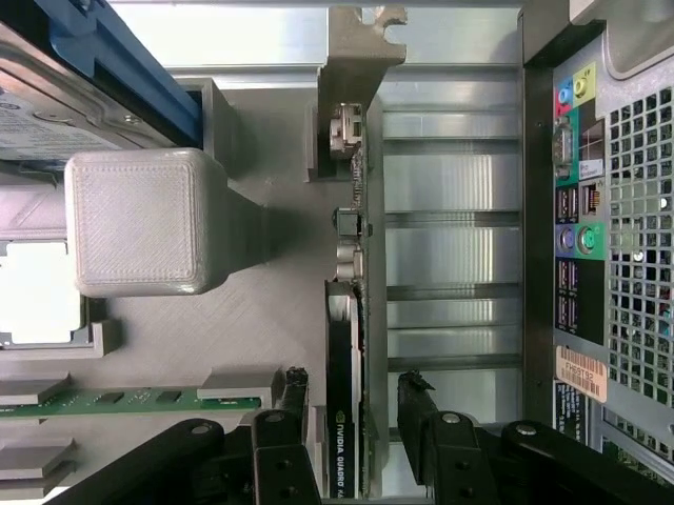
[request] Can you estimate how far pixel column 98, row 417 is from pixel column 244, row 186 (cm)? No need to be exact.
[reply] 13
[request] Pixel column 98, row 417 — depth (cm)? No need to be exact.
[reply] 19
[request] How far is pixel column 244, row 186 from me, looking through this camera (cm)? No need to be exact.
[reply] 22
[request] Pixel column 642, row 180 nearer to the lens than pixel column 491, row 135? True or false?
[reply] True
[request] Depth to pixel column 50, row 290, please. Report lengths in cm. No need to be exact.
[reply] 20
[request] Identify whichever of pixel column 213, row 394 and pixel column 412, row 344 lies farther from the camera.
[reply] pixel column 412, row 344
